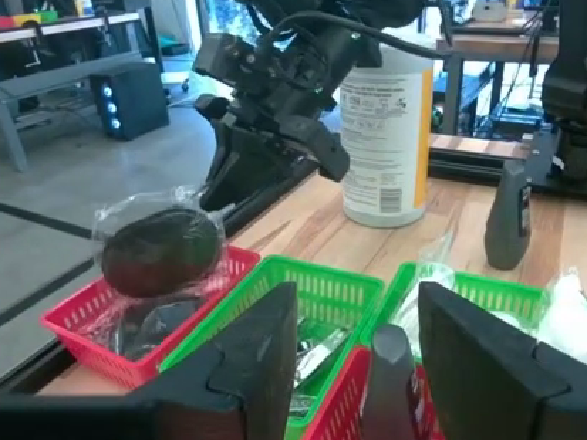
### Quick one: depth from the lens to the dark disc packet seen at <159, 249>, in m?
The dark disc packet seen at <159, 249> sits about 0.372 m away.

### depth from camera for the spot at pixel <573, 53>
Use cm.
It's roughly 50.6 cm from the lens.

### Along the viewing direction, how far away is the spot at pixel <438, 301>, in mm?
92 mm.

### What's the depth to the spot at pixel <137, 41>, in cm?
399.2 cm, roughly.

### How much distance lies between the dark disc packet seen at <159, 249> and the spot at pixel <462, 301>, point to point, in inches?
Approximately 12.3 in.

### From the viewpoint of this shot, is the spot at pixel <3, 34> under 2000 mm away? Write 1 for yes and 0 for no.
0

